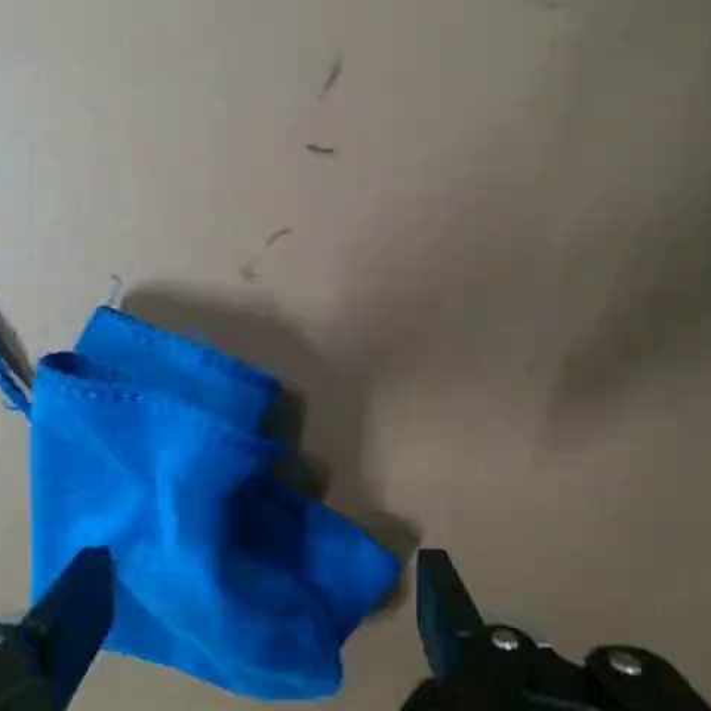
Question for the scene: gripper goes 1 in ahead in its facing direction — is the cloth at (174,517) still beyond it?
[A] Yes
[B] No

B

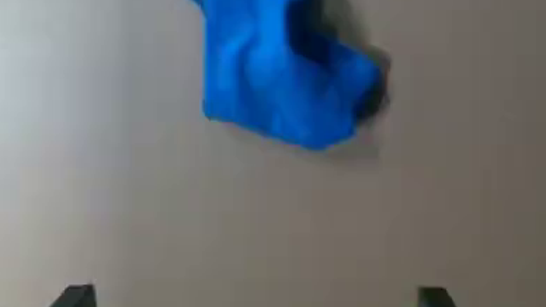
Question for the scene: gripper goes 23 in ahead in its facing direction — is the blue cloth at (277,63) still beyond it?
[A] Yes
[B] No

B

